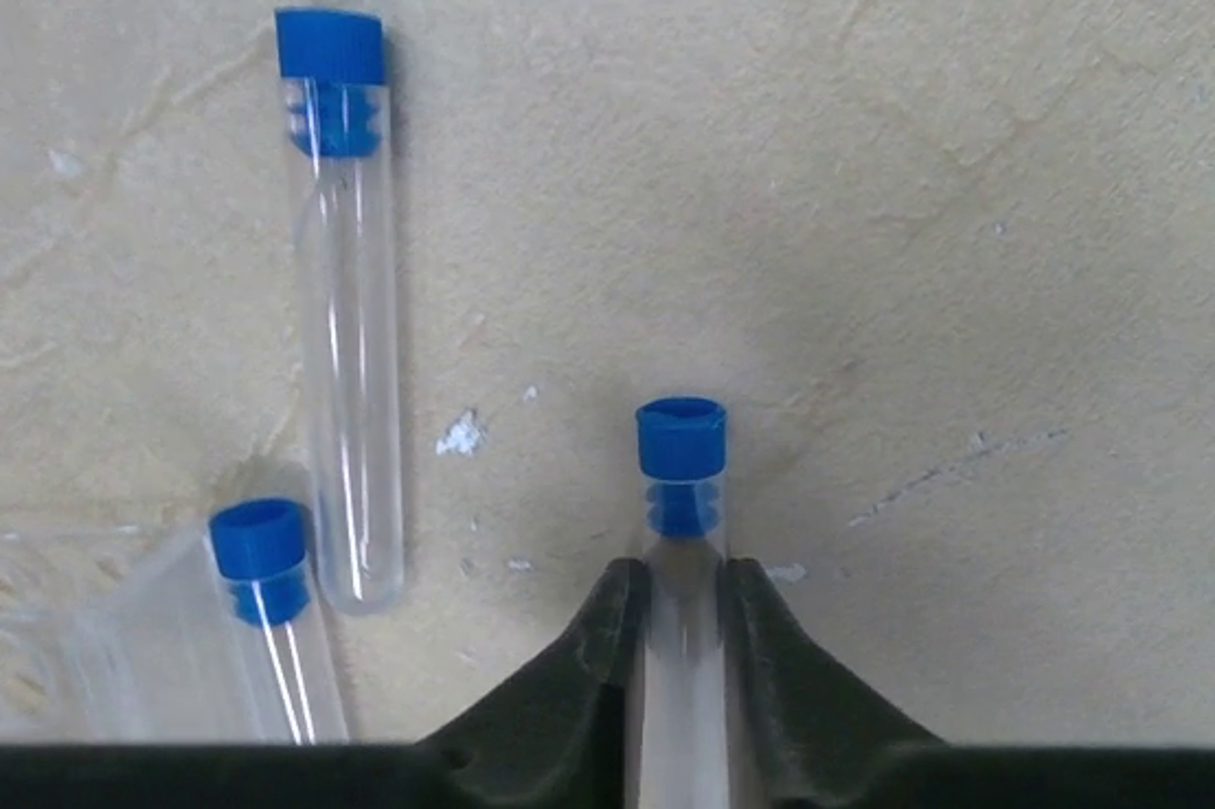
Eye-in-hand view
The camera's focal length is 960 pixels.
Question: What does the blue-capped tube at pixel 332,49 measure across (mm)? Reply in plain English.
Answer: The span of the blue-capped tube at pixel 332,49 from edge to edge is 14 millimeters.

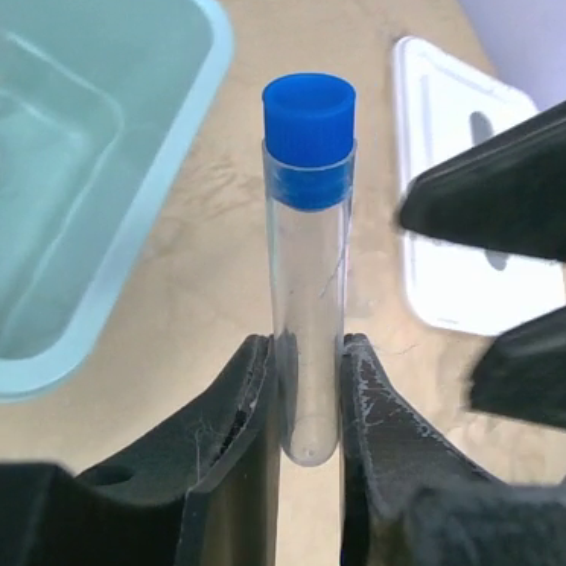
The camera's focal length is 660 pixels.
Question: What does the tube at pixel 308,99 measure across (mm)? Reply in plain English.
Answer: The span of the tube at pixel 308,99 from edge to edge is 12 millimeters.

